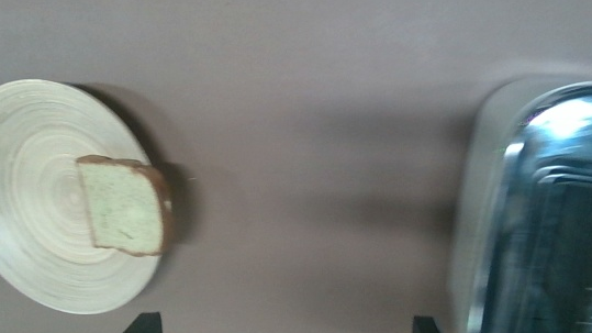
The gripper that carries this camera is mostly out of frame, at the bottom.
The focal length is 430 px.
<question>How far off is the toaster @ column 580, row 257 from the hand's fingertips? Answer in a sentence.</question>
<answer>The distance separating the toaster @ column 580, row 257 from the fingertips is 191 millimeters.</answer>
